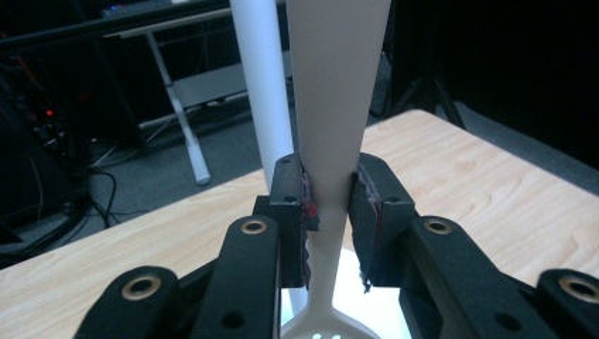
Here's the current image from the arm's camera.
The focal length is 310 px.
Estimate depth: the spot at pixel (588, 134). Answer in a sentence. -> The distance between the lens and the spot at pixel (588, 134) is 4.0ft.
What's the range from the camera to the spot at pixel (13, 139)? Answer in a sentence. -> The depth of the spot at pixel (13, 139) is 3.5ft.
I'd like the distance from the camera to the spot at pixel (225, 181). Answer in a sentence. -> The camera's distance to the spot at pixel (225, 181) comes out to 4.5ft.
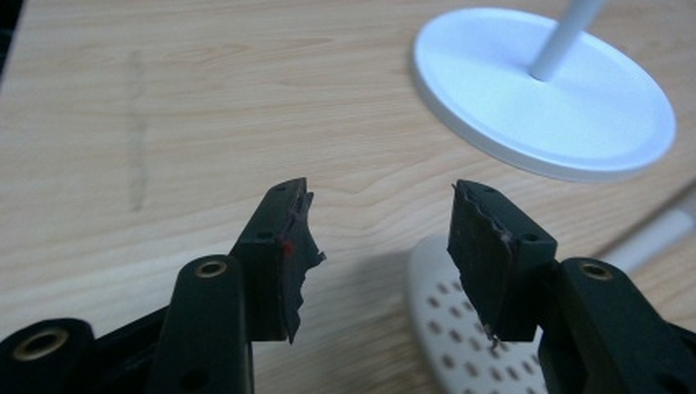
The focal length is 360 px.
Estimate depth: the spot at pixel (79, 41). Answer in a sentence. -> The distance between the lens and the spot at pixel (79, 41) is 0.9ft.
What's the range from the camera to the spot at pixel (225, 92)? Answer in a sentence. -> The depth of the spot at pixel (225, 92) is 0.8ft.
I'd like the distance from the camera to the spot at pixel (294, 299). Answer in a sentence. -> The camera's distance to the spot at pixel (294, 299) comes out to 0.3ft.
